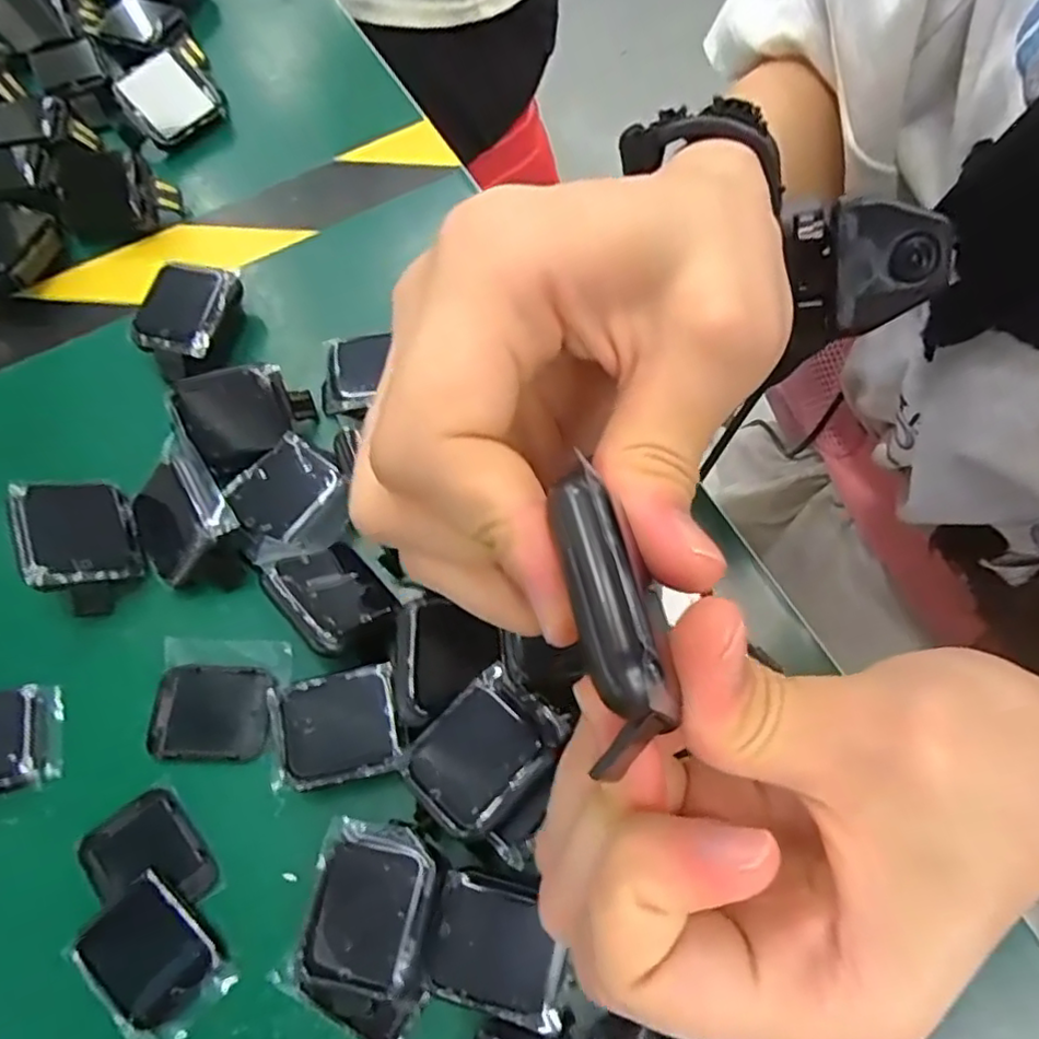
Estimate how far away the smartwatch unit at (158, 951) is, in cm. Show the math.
Edges: (105, 908), (194, 1005)
Real span: about 4.1 cm
Span in pixels = sqrt((194 - 105)^2 + (1005 - 908)^2) = 132 px
Focal length: about 660 px
Distance from the camera = focal length * real span / span in pixels = 660 * 4.1 / 132 = 20.5 cm
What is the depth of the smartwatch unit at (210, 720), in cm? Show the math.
Edges: (150, 715), (271, 715)
Real span: about 4.2 cm
Span in pixels = 271 - 150 = 121 px
Distance from the camera = focal length * real span / span in pixels = 660 * 4.2 / 121 = 22.9 cm
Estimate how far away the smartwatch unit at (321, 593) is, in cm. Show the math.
Edges: (295, 556), (376, 652)
Real span: about 4.4 cm
Span in pixels = sqrt((376 - 295)^2 + (652 - 556)^2) = 126 px
Distance from the camera = focal length * real span / span in pixels = 660 * 4.4 / 126 = 23.0 cm
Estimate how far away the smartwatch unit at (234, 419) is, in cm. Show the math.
Edges: (206, 467), (307, 392)
Real span: about 4.9 cm
Span in pixels = sqrt((307 - 206)^2 + (467 - 392)^2) = 126 px
Distance from the camera = focal length * real span / span in pixels = 660 * 4.9 / 126 = 25.7 cm
